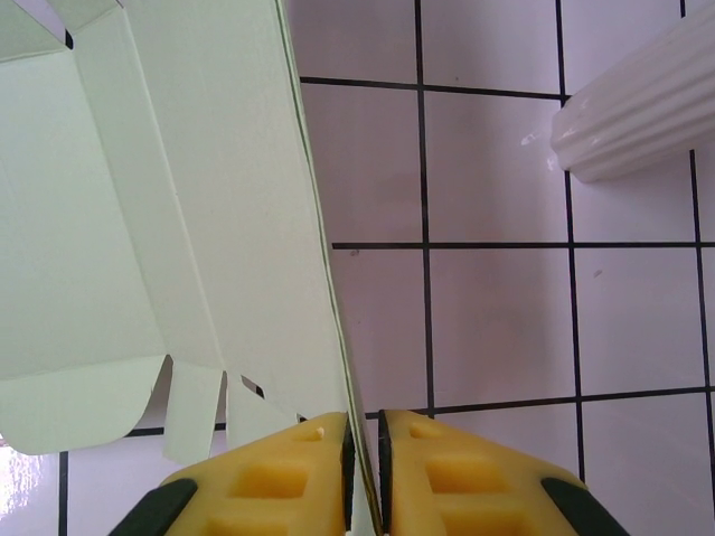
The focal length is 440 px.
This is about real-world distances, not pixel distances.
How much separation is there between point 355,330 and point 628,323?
18.5cm

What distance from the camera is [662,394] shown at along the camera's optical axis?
0.293 meters

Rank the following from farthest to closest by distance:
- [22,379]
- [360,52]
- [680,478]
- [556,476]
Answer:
[680,478] > [360,52] > [22,379] > [556,476]

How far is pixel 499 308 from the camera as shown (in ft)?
0.906

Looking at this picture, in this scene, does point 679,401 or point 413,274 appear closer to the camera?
point 413,274

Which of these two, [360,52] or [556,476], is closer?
[556,476]

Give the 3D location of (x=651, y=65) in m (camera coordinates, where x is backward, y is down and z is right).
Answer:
(-0.209, -0.096, 0.140)

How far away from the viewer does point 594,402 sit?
284 mm

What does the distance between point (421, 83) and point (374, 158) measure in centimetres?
5.8

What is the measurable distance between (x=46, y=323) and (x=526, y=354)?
0.896 ft

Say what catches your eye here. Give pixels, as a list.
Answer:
- thin panel (224, 223)

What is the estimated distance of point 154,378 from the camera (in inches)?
8.95

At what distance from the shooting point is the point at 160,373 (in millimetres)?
231

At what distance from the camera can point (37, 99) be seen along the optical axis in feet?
0.740

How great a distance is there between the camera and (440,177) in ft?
0.901

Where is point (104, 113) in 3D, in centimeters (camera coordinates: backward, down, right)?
(-21.6, -7.6, -12.4)

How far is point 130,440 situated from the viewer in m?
0.233

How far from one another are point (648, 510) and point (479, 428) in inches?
5.22
